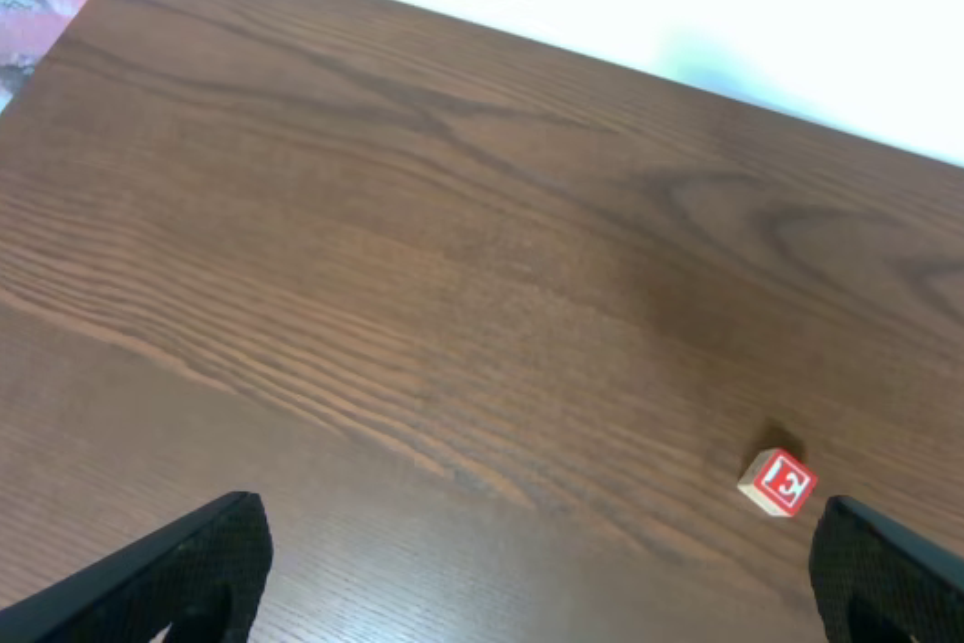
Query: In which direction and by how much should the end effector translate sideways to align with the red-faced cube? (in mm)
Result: 147 right
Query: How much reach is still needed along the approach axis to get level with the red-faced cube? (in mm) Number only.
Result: 208
